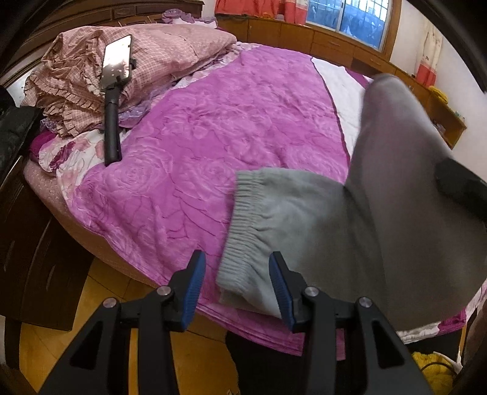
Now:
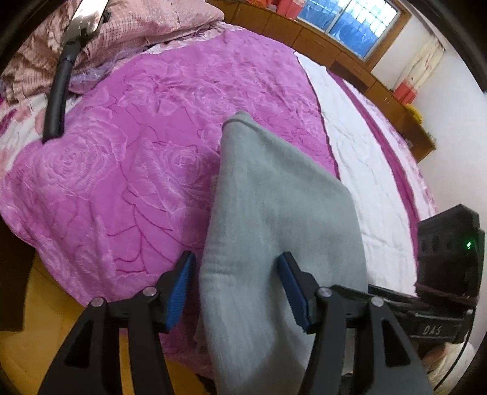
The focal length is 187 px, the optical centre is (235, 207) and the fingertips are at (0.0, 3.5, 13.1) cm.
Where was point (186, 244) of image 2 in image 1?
[215, 219]
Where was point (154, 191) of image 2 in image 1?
[193, 188]
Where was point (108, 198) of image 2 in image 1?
[162, 195]
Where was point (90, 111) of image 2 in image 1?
[141, 141]
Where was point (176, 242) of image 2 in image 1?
[208, 218]
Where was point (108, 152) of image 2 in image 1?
[160, 167]
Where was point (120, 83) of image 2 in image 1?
[159, 117]
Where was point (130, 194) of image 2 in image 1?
[177, 191]
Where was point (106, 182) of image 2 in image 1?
[161, 186]
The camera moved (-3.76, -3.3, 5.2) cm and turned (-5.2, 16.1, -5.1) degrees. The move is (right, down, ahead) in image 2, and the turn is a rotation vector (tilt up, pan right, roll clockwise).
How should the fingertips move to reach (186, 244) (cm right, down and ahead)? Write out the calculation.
Same point in image 1: (215, 219)
Lens distortion: small
Without the rotation = (215, 219) rotated by (5.2, -16.1, 5.1) degrees = (158, 198)
Disparity in y = 198 - 244 = -46 px
Pixels from centre = 198 - 207 = -9 px
Depth = (focal length * move down - pixels from centre * move ahead) / disparity = (187 * (-3.3) - (-9) * 5.2) / (-46) = (-617.1 - (-46.8)) / (-46) = -570.3 / (-46) = 12.4 cm
Right of the camera ~ -3.4 cm
Down from the camera ~ 2.5 cm
Offset = (right, down, depth) - fingertips = (-3.4, 2.5, 12.4) - (0.0, 3.5, 13.1) = (-3.4, -1.0, -0.7) cm
Between the fingers? maybe
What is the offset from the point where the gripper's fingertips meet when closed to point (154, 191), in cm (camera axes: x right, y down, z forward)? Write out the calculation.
Same point in image 1: (193, 188)
Lens distortion: small
Without the rotation = (193, 188) rotated by (5.2, -16.1, 5.1) degrees = (134, 161)
Disparity in y = 161 - 191 = -30 px
Pixels from centre = 161 - 207 = -46 px
Depth = (focal length * move down - pixels from centre * move ahead) / disparity = (187 * (-3.3) - (-46) * 5.2) / (-30) = (-617.1 - (-239.2)) / (-30) = -377.9 / (-30) = 12.6 cm
Right of the camera ~ -5.9 cm
Down from the camera ~ -1.2 cm
Offset = (right, down, depth) - fingertips = (-5.9, -1.2, 12.6) - (0.0, 3.5, 13.1) = (-5.9, -4.7, -0.5) cm
Between the fingers? no
